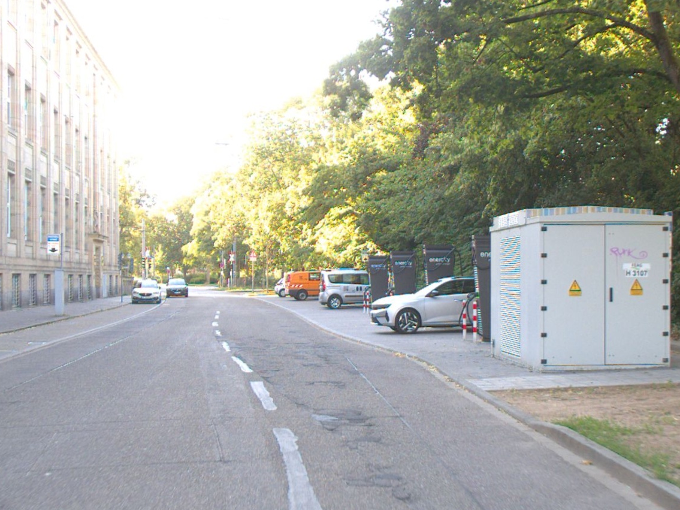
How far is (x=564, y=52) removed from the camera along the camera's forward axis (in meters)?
20.6

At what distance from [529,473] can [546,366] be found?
7.80 metres

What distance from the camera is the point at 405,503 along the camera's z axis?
6581 mm

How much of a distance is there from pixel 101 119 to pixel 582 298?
58680 mm

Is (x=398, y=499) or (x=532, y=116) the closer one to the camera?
(x=398, y=499)

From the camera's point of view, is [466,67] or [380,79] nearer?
[380,79]

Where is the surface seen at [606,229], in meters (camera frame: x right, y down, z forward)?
(4.18, -0.39, 15.23)

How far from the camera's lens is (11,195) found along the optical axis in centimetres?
4291

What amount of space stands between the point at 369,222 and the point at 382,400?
38.0 metres

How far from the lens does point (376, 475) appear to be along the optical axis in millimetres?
7379

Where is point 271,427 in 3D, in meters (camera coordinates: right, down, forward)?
(-0.69, 1.65, 9.70)

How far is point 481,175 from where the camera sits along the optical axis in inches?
1146

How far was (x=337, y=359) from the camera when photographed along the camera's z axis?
18.0 metres

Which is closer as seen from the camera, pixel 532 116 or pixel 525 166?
pixel 532 116

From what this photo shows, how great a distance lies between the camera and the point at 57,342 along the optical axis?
78.1 feet

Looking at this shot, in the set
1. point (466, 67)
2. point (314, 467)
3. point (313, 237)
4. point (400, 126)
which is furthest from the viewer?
point (313, 237)

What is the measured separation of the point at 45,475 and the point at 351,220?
53572 millimetres

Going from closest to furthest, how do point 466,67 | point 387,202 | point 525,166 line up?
1. point 466,67
2. point 525,166
3. point 387,202

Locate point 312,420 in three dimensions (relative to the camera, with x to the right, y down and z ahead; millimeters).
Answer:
(-294, 1670, 10210)

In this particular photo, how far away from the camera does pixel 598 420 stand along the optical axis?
952 cm

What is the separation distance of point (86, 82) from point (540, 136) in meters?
43.7

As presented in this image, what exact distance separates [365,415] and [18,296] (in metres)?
35.3

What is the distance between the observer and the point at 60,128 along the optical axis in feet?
174
